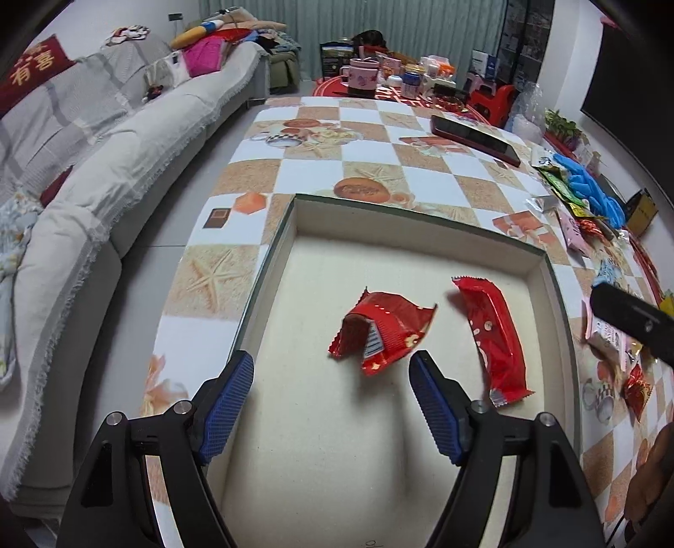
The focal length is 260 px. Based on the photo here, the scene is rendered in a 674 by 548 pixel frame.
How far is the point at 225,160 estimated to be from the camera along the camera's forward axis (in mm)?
1196

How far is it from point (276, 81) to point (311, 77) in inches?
28.25

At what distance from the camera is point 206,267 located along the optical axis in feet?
0.573

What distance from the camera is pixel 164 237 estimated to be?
0.895m

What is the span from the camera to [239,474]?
0.104 meters

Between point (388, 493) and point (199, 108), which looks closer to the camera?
point (388, 493)

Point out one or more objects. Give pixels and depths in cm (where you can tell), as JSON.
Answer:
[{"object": "shallow grey box", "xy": [421, 219], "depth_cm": 16.8}, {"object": "long red bar packet", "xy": [494, 337], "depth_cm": 13.8}, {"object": "grey sofa", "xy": [105, 168]}, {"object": "crumpled red packet", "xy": [381, 331], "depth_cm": 11.1}]

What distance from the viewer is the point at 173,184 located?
107.5 cm

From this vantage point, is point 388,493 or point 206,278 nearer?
point 388,493

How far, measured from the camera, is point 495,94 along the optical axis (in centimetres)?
152.9

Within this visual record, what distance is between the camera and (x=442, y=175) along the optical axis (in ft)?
0.838

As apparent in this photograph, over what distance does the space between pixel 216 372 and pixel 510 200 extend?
1.121 feet

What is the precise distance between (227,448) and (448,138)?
44.3 cm

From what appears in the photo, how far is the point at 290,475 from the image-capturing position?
107 millimetres

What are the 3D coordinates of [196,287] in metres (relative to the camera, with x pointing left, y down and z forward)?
(0.095, -0.001, 0.166)

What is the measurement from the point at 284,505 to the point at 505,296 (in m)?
0.206

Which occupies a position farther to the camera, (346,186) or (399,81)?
(399,81)

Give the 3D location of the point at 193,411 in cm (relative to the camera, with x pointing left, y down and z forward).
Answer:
(4.5, 4.1, 7.0)
